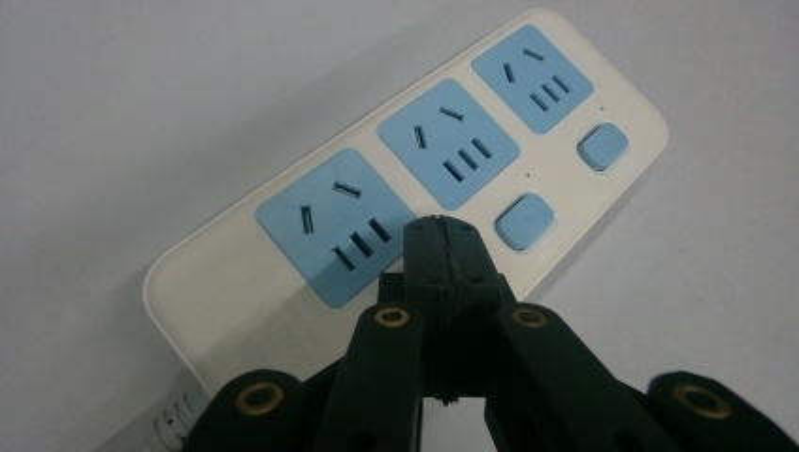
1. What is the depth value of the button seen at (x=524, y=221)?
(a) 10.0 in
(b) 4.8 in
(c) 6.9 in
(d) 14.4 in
(b)
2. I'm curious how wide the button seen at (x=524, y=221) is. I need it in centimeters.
1.2 cm
